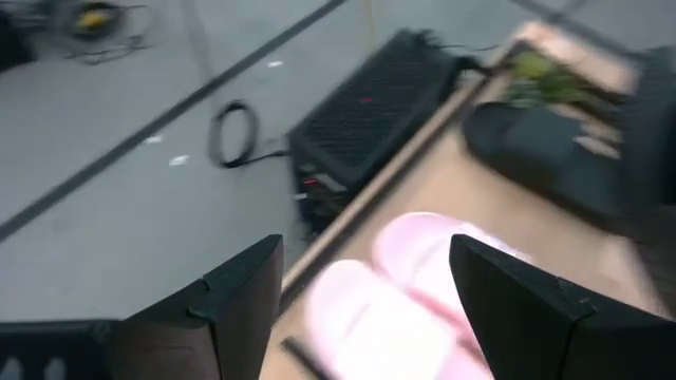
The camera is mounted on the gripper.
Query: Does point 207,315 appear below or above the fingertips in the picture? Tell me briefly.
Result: Point 207,315 appears below the fingertips in the picture.
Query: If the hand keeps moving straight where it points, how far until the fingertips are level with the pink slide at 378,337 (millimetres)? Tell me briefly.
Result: Approx. 120 mm.
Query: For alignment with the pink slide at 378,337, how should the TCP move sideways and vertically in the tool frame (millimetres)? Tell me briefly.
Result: Move 20 mm to the right and 146 mm down.
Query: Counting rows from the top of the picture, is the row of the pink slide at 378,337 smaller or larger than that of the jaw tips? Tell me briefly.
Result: The row number is larger for the pink slide at 378,337.
